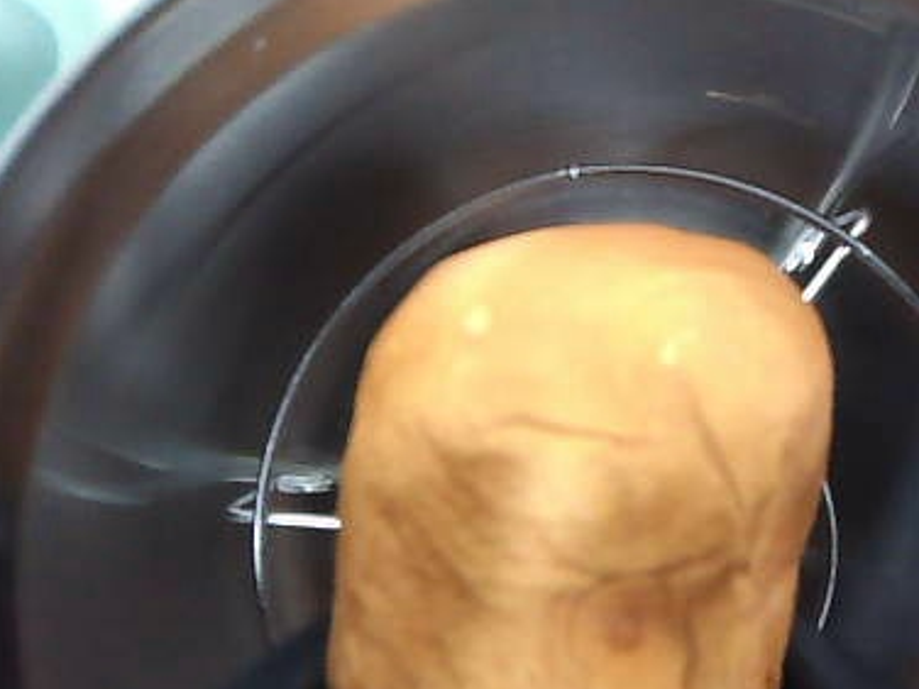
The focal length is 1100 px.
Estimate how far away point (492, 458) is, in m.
0.090
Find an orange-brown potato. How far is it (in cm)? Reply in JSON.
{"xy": [582, 580], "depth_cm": 9.1}
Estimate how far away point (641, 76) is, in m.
0.124
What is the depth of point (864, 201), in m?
0.130
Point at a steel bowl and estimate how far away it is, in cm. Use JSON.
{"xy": [116, 287], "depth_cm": 11.4}
